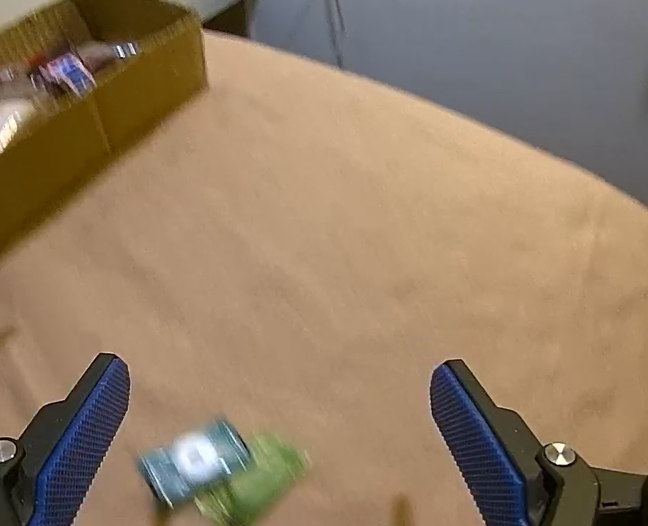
Operator: How far apart, point to point, are the surface at (442, 328) and the surface at (106, 239)? (Unit: centimeters) Digits only.
Robot: 18.8
Operator: Compute the depth of the surface at (187, 176) in camera coordinates. (Unit: centimeters) Digits only.
Robot: 25.8
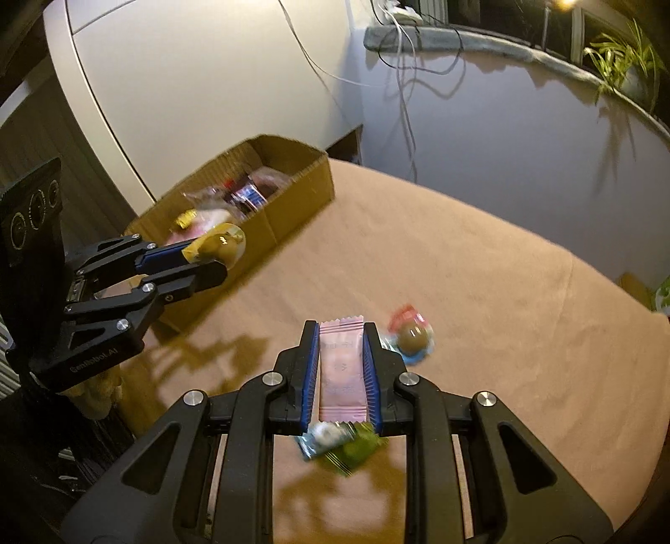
Operator: How far apart, point to point, are the surface at (139, 343) and the surface at (259, 100)? (Unit: centimeters) Digits only.
Robot: 50.4
Operator: Compute the depth of the surface at (217, 257) in camera coordinates. (Unit: centimeters) Digits only.
Robot: 13.9
